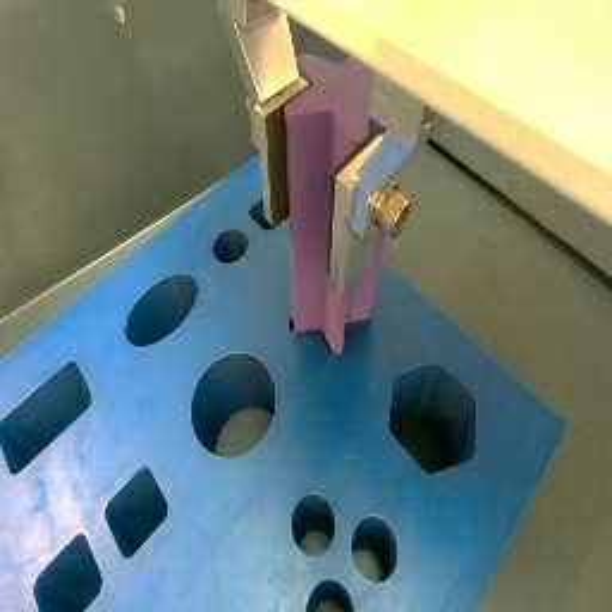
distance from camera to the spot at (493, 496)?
15.6 cm.
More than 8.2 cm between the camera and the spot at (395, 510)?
Yes.
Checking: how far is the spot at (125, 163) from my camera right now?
29.3 cm.
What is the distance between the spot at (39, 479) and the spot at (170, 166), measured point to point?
20.6 cm.
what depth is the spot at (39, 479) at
17.2 cm.
